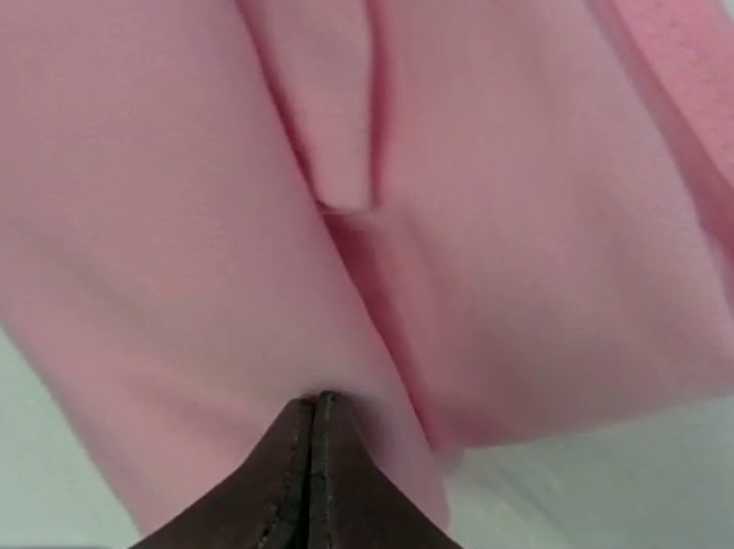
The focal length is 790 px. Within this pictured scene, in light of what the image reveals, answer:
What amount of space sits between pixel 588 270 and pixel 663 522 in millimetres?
60

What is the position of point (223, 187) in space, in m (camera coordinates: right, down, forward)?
(-0.025, -0.015, 0.134)

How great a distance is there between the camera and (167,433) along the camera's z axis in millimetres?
153

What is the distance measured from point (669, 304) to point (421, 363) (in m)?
0.046

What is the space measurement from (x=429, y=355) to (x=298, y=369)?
2.6 cm

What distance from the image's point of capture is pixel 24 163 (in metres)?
0.142

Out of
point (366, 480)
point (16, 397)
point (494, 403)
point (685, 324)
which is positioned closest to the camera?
point (366, 480)

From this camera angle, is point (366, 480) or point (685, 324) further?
point (685, 324)

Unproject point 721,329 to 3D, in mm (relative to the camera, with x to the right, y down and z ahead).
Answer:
(57, 9, 127)

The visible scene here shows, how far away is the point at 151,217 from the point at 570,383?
0.262 ft

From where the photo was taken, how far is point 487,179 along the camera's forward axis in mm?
132

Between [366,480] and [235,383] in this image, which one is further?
[235,383]

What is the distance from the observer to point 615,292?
0.130 meters

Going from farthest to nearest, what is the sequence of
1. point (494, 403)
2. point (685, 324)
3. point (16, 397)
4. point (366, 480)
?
point (16, 397), point (494, 403), point (685, 324), point (366, 480)

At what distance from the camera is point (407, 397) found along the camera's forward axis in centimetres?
15.3

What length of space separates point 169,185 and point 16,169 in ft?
0.104

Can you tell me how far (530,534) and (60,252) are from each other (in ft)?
0.369

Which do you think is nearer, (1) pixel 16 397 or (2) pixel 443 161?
(2) pixel 443 161

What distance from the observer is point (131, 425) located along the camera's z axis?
155mm

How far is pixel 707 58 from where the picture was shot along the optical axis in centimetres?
12.1

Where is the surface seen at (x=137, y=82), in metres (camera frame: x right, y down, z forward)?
(-0.038, -0.032, 0.131)

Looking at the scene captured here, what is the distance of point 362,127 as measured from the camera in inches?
5.33

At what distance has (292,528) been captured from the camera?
86mm
